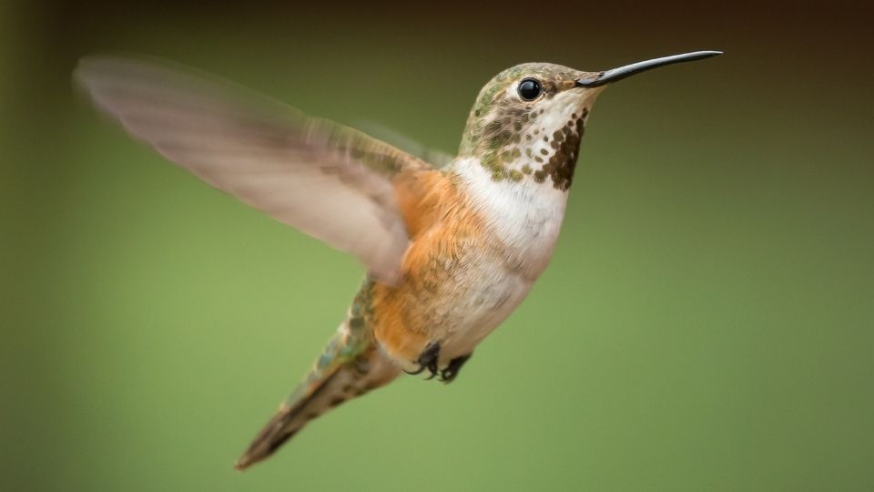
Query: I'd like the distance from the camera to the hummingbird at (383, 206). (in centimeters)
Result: 14.2 cm
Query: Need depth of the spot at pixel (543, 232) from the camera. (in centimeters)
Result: 13.7 cm
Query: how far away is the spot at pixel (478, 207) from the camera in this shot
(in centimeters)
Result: 14.0 cm
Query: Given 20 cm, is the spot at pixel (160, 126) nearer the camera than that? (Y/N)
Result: Y
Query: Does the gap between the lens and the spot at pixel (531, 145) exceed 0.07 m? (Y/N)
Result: Y
